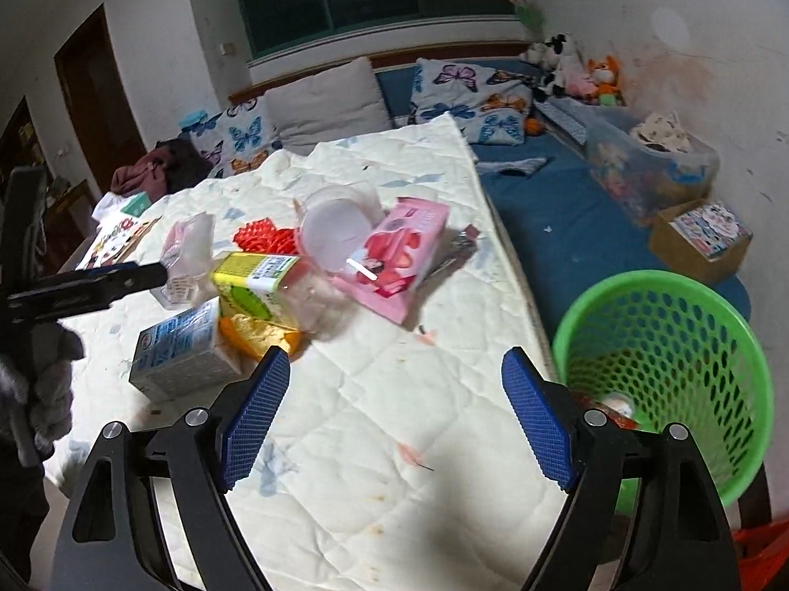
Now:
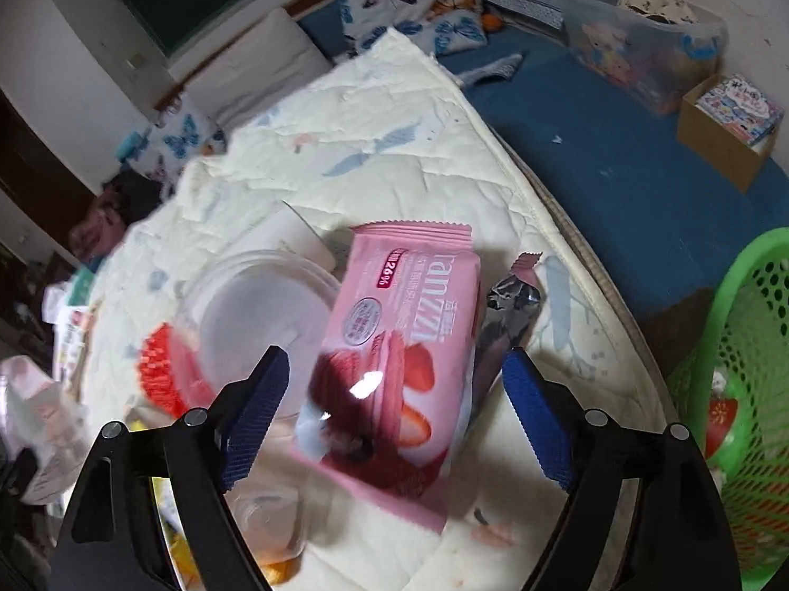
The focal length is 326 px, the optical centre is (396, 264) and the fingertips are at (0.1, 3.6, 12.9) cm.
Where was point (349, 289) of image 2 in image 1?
[391, 217]
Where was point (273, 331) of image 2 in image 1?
[344, 229]
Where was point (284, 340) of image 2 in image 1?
[348, 236]
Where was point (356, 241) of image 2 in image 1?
[396, 205]
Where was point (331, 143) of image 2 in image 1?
[388, 171]
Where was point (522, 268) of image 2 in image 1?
[469, 234]
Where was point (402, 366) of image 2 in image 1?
[407, 238]
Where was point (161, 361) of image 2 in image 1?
[261, 232]
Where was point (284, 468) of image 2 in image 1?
[324, 292]
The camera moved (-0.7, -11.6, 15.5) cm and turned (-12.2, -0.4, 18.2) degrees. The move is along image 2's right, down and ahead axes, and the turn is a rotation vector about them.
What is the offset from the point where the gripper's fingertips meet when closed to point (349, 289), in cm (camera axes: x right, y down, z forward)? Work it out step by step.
In image 1: (391, 217)
Lens distortion: small
Corrected for the turn = (391, 217) rotated by (12.2, 0.4, -18.2) degrees = (366, 148)
Parallax in y = 148 - 289 = -141 px
Pixels from centre = 148 - 264 = -116 px
Depth = (focal length * move down - pixels from centre * move ahead) / parallax = (326 * (-11.6) - (-116) * 15.5) / (-141) = (-3781.6 - (-1798)) / (-141) = -1983.6 / (-141) = 14.1 cm
Right of the camera = (x - centre x) * depth / focal length = (349 - 396) * 14.1 / 326 = -2.0 cm
Down from the camera = (y - centre y) * depth / focal length = (289 - 264) * 14.1 / 326 = 1.1 cm
From the fingertips = (right, down, depth) - fingertips = (-2.0, 1.1, 14.1) - (0.1, 3.6, 12.9) = (-2.1, -2.5, 1.2) cm
Between the fingers? no
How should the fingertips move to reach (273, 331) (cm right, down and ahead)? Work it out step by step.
In image 1: (344, 229)
Lens distortion: small
Corrected for the turn = (344, 229) rotated by (12.2, 0.4, -18.2) degrees = (324, 176)
Parallax in y = 176 - 331 = -155 px
Pixels from centre = 176 - 264 = -88 px
Depth = (focal length * move down - pixels from centre * move ahead) / parallax = (326 * (-11.6) - (-88) * 15.5) / (-155) = (-3781.6 - (-1364)) / (-155) = -2417.6 / (-155) = 15.6 cm
Right of the camera: about -6.3 cm
Down from the camera: about 3.4 cm
From the fingertips = (right, down, depth) - fingertips = (-6.3, 3.4, 15.6) - (0.1, 3.6, 12.9) = (-6.4, -0.2, 2.7) cm
Between the fingers? no
